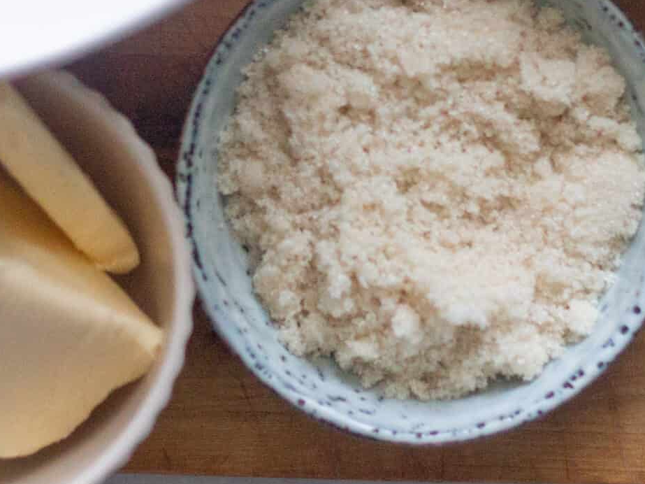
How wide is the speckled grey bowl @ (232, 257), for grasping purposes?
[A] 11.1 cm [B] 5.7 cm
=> A
